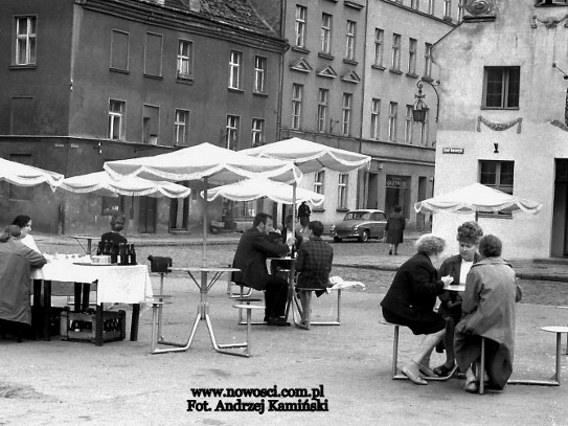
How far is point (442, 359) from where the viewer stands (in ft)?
47.5

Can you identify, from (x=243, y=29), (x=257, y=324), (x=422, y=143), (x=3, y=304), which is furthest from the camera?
(x=422, y=143)

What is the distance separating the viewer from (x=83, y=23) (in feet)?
144

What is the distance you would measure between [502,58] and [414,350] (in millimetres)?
20853

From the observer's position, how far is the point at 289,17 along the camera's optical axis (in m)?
55.8

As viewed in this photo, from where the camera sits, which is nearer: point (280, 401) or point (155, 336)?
point (280, 401)

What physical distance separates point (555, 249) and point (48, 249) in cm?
1492

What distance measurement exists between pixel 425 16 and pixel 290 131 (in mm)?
15001

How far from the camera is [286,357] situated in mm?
14032

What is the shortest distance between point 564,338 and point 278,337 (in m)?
4.17

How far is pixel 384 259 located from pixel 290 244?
19.1 m

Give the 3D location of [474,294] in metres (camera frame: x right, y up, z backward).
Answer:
(1.85, -0.79, -11.72)

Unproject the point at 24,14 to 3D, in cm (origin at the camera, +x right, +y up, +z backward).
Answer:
(-963, 738, -4471)

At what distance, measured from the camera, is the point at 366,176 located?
6175 cm

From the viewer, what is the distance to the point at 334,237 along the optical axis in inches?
2068

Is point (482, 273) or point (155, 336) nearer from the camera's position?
point (482, 273)

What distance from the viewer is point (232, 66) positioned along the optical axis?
173 feet

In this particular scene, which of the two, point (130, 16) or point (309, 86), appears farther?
point (309, 86)

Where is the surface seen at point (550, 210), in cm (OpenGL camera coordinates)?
(748, 6, -3390)

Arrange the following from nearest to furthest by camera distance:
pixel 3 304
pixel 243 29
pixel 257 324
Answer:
pixel 3 304 < pixel 257 324 < pixel 243 29

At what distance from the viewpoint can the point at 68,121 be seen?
4354 centimetres

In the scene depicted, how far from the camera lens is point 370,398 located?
11.3 m

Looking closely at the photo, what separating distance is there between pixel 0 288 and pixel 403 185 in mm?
52448
